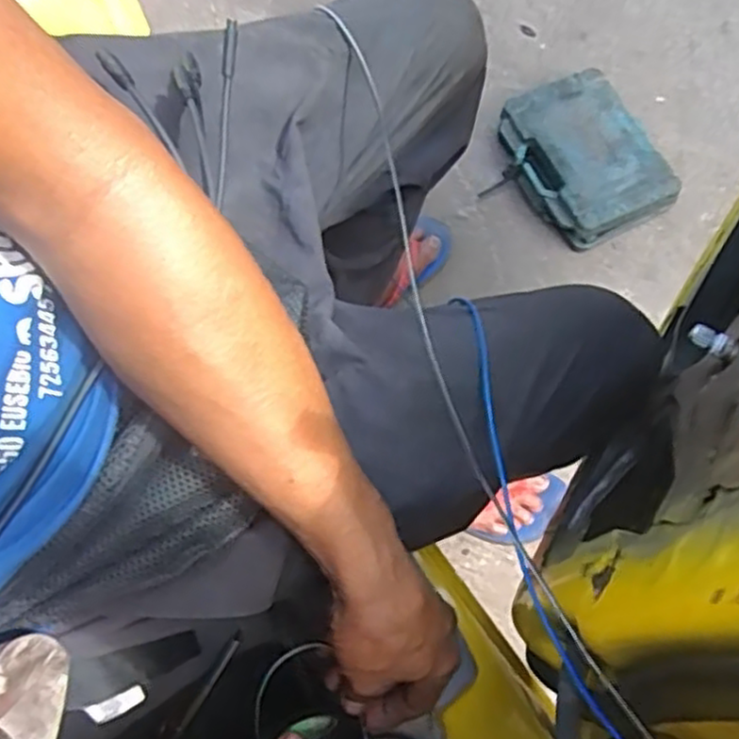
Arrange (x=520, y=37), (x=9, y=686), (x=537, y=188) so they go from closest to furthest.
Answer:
(x=9, y=686)
(x=537, y=188)
(x=520, y=37)

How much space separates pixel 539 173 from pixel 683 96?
29.4 centimetres

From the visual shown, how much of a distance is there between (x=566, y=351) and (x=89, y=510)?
0.32m

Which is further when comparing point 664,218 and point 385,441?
point 664,218

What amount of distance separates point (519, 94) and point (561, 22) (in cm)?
17.5

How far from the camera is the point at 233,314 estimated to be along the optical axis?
0.998ft

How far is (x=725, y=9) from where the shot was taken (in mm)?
1134

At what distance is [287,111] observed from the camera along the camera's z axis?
51.8 cm

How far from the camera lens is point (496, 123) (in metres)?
1.09

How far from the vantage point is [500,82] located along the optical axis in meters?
1.13

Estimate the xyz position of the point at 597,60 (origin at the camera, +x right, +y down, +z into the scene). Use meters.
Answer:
(0.362, -0.491, 1.135)

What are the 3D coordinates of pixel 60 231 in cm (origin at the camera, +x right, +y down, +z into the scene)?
(-12.0, -5.4, 27.9)

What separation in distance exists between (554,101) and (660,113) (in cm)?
18.3

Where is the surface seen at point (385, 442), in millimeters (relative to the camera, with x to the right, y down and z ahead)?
(10, 45, 439)

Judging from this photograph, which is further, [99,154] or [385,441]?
[385,441]

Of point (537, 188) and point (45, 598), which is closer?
point (45, 598)

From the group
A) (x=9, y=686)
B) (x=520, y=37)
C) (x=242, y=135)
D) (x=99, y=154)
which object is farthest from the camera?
(x=520, y=37)

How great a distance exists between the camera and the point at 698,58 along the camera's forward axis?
1113 mm

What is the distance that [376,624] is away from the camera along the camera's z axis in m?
0.38

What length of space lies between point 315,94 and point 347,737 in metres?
0.48

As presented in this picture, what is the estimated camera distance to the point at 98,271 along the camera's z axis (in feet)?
0.94

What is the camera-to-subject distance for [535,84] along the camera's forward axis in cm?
107.6

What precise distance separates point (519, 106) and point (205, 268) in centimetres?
86.4
